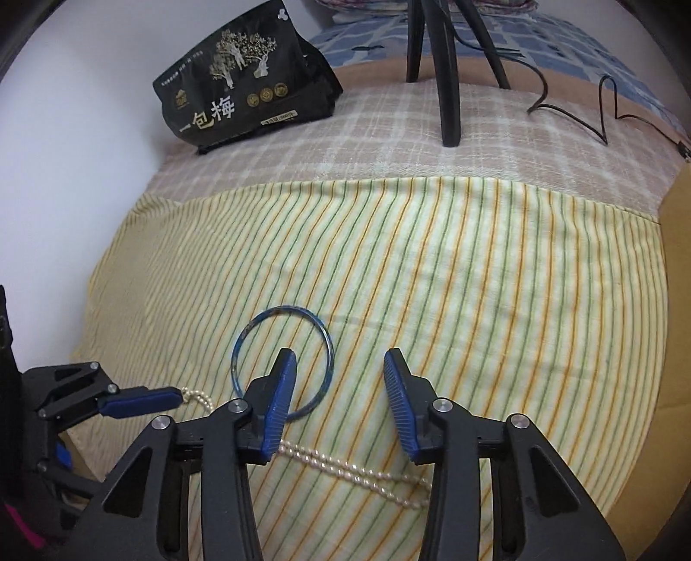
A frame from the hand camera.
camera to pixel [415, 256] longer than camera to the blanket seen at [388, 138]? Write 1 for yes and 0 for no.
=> 0
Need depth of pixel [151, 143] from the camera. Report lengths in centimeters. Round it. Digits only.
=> 35
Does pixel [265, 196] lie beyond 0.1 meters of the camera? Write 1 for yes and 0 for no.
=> 1
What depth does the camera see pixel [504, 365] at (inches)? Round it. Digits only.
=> 4
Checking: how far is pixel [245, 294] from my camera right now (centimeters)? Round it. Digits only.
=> 18
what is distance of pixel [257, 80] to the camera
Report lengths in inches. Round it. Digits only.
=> 8
